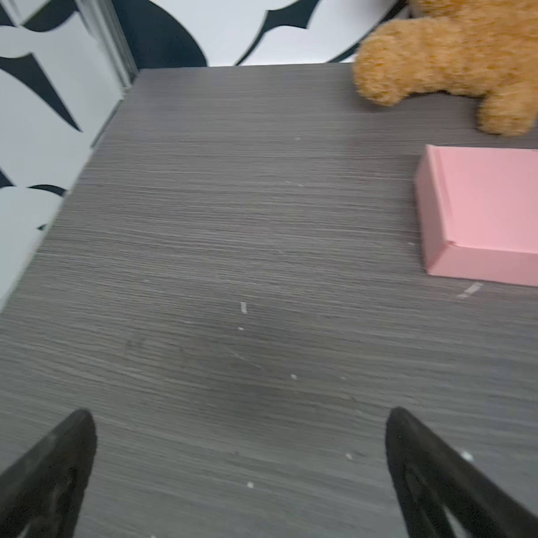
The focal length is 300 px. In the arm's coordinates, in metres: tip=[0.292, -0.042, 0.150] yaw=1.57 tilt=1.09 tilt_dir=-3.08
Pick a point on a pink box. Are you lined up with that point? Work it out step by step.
Pink box: pixel (535, 217)
Where the gripper would land if lowered vertically: (260, 460)
Offset right in the image ≈ 0.218 m
Offset up in the image ≈ 0.138 m
Image right, in the arm's axes = (cos(yaw), sin(yaw)) = (cos(1.57), sin(1.57)) = (0.001, 1.000)
Image up, in the arm's axes = (-sin(yaw), cos(yaw)) = (-1.000, 0.001)
Move = offset right · image right + offset up · image up = 0.218 · (0.001, 1.000) + 0.138 · (-1.000, 0.001) = (-0.138, 0.218) m
Goal = tip + move = (0.292, -0.042) + (-0.138, 0.218) = (0.154, 0.176) m
Distance to move = √((-0.138)² + 0.218²) = 0.258 m
Lined up (within 0.02 m)? 0.258 ≥ 0.02, so no
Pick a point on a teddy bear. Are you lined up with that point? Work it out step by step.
Teddy bear: pixel (522, 54)
Where the gripper would land if lowered vertically: (260, 460)
Offset right in the image ≈ 0.291 m
Offset up in the image ≈ 0.318 m
Image right, in the arm's axes = (cos(yaw), sin(yaw)) = (cos(1.57), sin(1.57)) = (0.001, 1.000)
Image up, in the arm's axes = (-sin(yaw), cos(yaw)) = (-1.000, 0.001)
Move = offset right · image right + offset up · image up = 0.291 · (0.001, 1.000) + 0.318 · (-1.000, 0.001) = (-0.318, 0.291) m
Goal = tip + move = (0.292, -0.042) + (-0.318, 0.291) = (-0.026, 0.249) m
Distance to move = √((-0.318)² + 0.291²) = 0.431 m
Lined up (within 0.02 m)? 0.431 ≥ 0.02, so no
